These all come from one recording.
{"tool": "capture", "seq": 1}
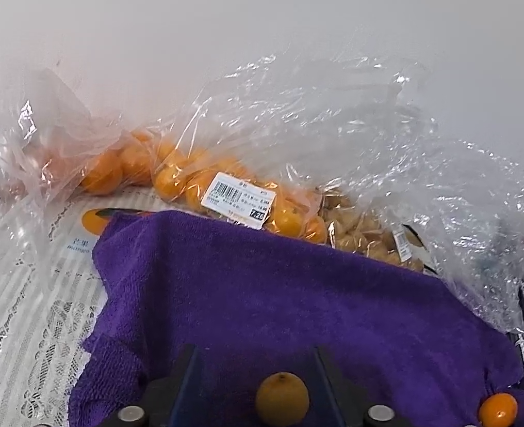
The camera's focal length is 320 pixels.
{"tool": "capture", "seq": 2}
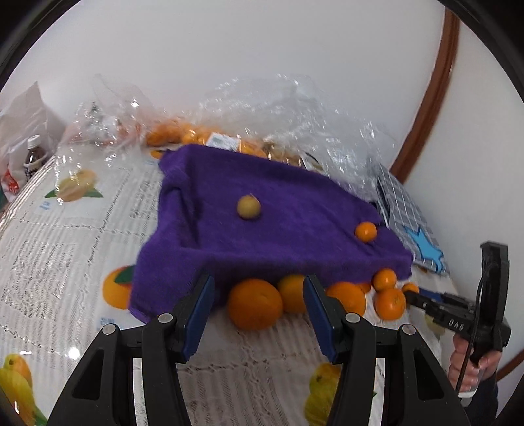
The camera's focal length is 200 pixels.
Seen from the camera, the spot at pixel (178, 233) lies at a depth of 14.0 cm.
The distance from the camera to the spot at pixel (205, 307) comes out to 9.2 cm.
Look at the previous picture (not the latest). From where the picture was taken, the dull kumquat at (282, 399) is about 12.8 cm away.
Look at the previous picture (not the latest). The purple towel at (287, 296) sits 22.0 cm from the camera.
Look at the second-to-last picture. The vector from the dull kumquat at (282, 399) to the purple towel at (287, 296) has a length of 9.6 cm.
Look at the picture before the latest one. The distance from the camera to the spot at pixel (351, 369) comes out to 18.3 cm.
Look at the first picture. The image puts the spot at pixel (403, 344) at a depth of 22.0 cm.
